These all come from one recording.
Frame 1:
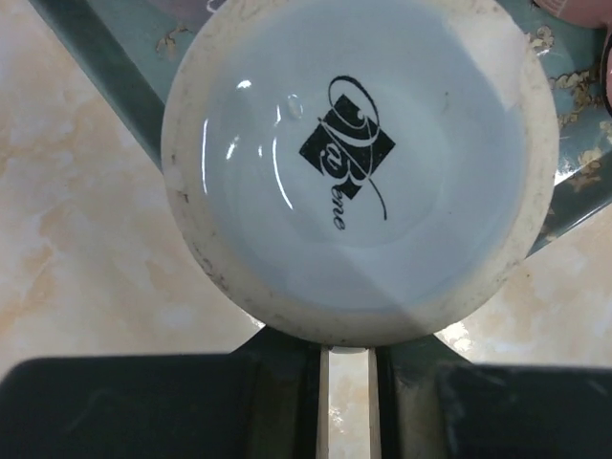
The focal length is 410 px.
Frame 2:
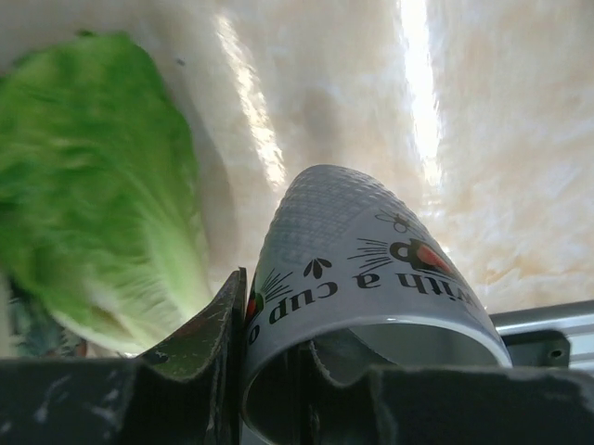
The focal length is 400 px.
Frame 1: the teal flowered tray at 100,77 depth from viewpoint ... 15 centimeters
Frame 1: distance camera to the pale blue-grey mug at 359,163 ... 8 centimeters
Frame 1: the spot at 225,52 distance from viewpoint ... 8 centimeters
